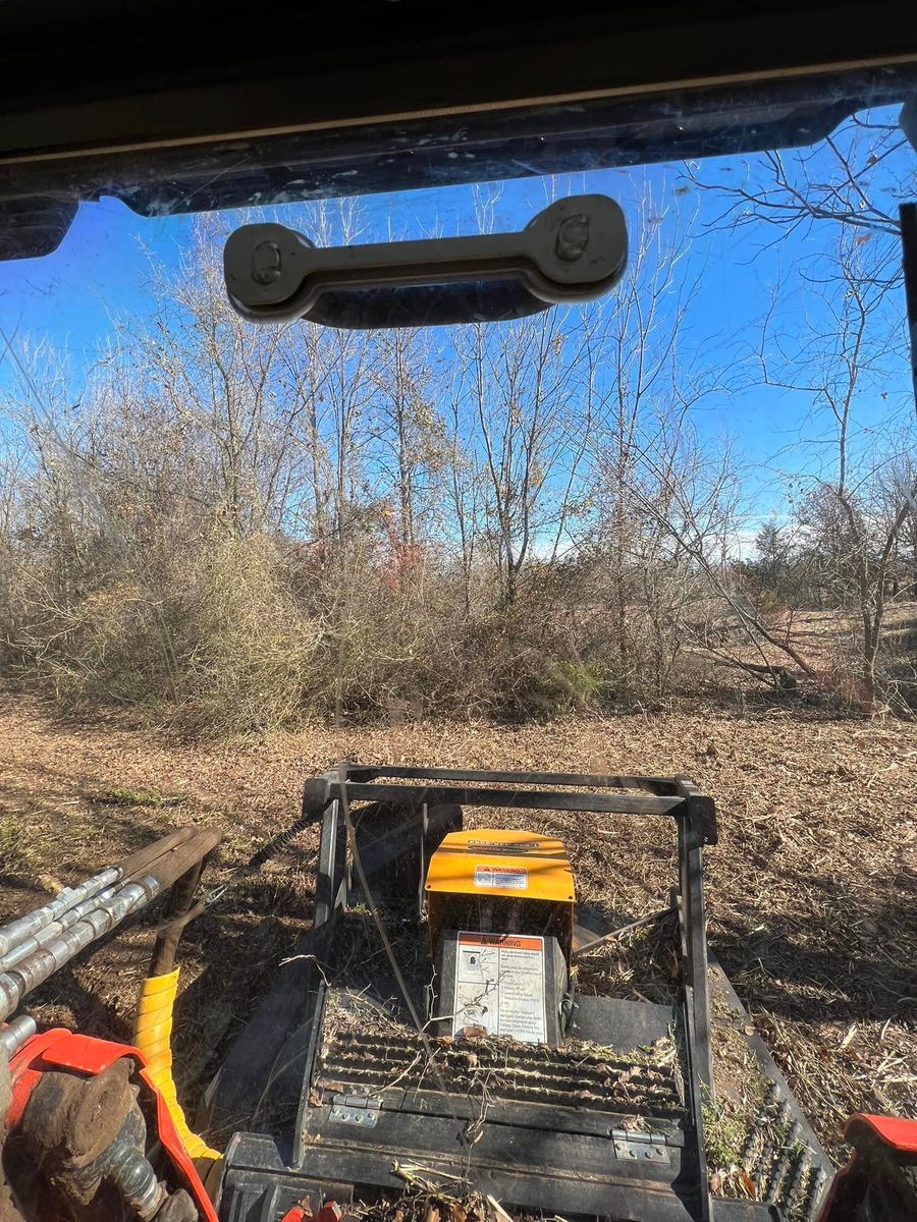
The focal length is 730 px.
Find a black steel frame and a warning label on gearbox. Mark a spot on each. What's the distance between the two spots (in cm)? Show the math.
Black steel frame: at (525, 795), depth ≈ 192.8 cm
Warning label on gearbox: at (500, 985), depth ≈ 168.7 cm
Difference in the image plane ≈ 38.5 cm
Depth difference = 192.8 - 168.7 = 24.1 cm
Straight-line distance = √(difference in the image plane² + depth difference²) = √(38.5² + 24.1²) = 45.4 cm
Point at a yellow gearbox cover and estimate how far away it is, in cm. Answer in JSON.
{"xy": [501, 866], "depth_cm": 182.4}
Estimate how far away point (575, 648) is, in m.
1.550
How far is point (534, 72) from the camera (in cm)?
83.7
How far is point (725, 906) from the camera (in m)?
2.367
